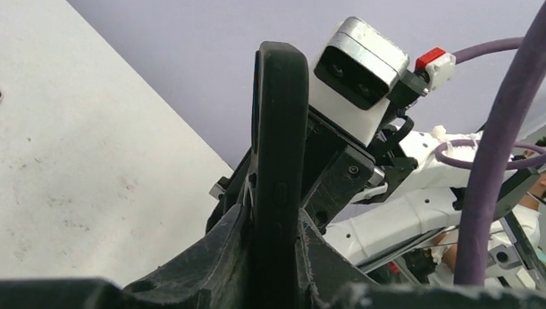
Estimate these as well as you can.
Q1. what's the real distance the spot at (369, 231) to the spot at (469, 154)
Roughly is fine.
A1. 17 cm

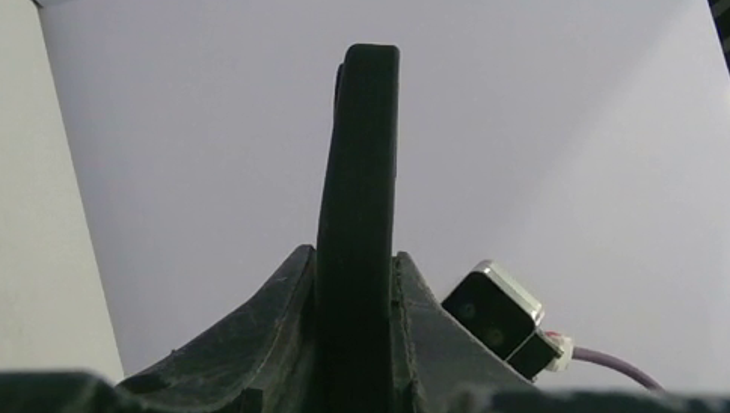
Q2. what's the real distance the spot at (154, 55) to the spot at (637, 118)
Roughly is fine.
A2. 68 cm

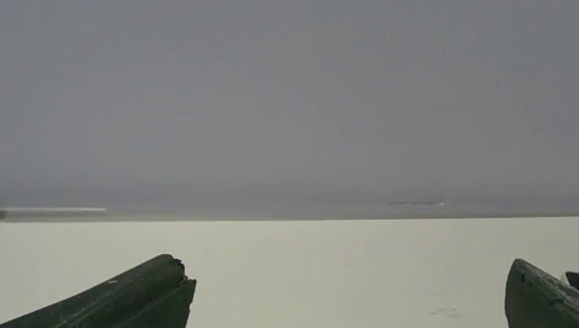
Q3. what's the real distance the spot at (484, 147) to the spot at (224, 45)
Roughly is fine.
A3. 42 cm

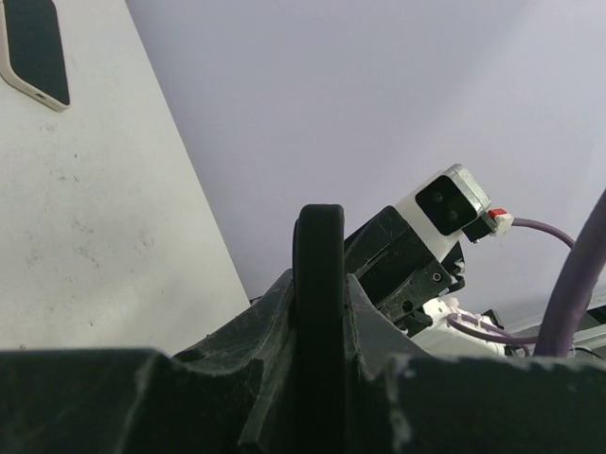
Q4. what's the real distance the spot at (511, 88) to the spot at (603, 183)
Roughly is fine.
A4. 28 cm

